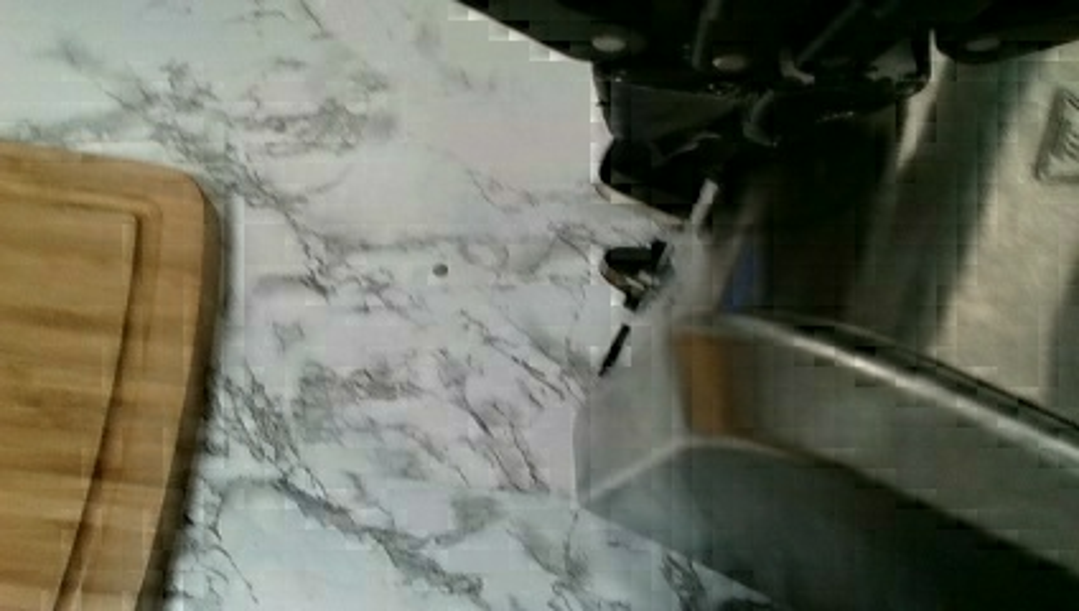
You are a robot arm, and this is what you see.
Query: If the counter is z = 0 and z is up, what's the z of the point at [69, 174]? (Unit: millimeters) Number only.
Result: 19
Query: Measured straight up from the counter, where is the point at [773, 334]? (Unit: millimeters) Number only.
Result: 174
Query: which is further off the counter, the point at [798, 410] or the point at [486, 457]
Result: point at [798, 410]
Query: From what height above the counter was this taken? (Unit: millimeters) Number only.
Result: 307
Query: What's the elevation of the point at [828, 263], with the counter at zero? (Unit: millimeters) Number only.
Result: 177
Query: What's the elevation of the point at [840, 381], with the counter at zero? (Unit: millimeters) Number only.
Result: 180
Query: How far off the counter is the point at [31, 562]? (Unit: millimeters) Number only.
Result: 19
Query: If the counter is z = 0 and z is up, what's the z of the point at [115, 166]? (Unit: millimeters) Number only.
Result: 18
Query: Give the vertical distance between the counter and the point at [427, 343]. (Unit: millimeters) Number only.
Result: 0
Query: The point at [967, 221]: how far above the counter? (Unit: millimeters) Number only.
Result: 186
